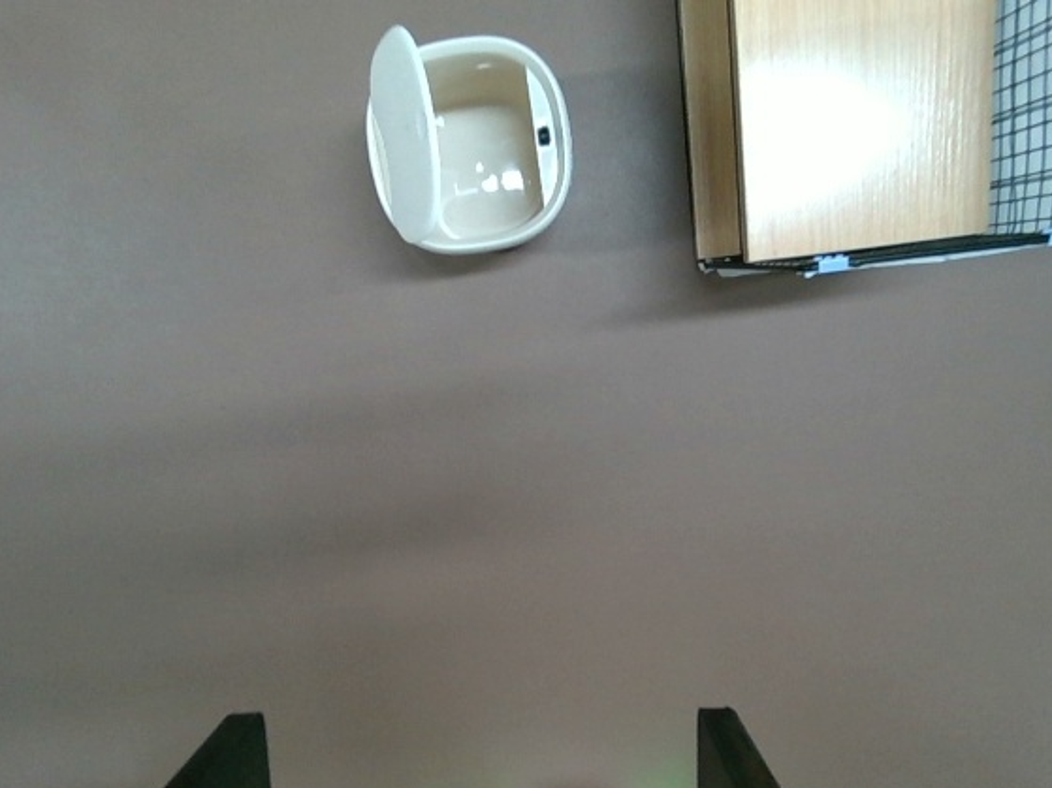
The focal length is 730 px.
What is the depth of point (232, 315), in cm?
63.7
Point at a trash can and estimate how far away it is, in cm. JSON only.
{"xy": [471, 141], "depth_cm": 59.4}
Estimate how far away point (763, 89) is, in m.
0.438
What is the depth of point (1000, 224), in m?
0.446
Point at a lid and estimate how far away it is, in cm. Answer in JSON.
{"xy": [396, 134], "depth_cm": 44.7}
